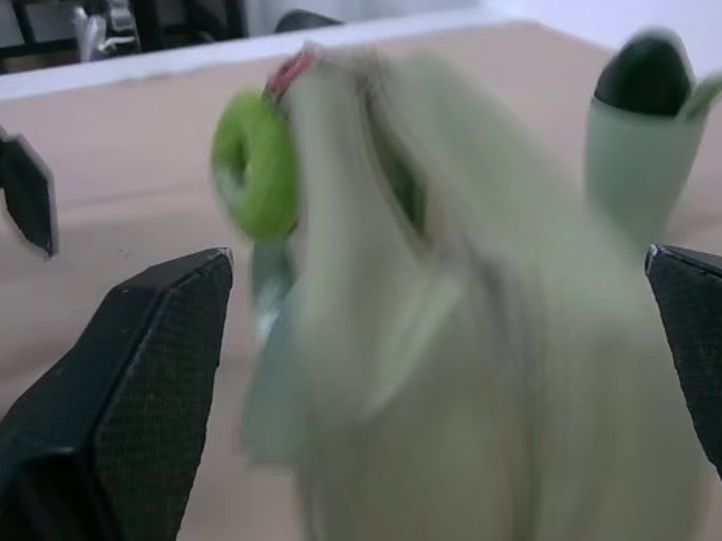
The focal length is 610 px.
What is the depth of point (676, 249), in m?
0.10
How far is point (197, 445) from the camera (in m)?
0.08
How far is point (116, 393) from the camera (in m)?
0.06
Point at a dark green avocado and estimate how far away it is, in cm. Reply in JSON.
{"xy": [645, 81], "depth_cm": 35.8}
